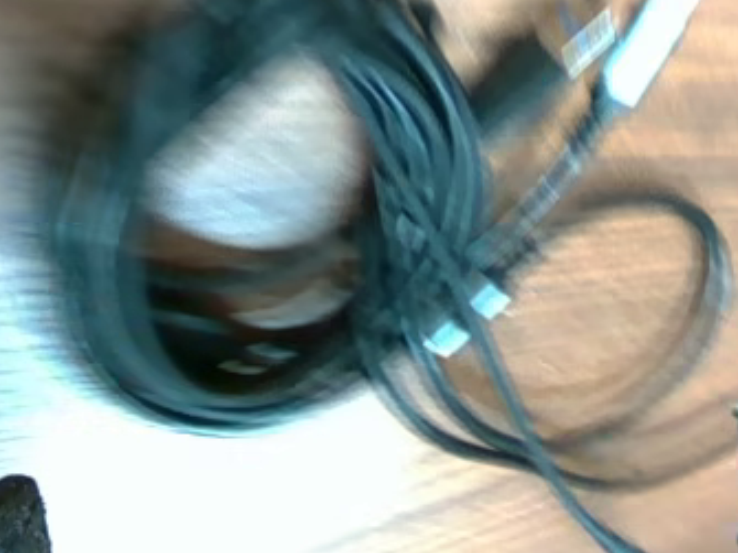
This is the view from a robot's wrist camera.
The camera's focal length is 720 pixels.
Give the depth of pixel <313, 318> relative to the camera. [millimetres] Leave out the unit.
182
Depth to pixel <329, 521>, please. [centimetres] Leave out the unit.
22.4
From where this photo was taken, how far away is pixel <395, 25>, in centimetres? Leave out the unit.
14.5
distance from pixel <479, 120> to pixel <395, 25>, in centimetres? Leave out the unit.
3.1
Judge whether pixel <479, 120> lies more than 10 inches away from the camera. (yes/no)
No.
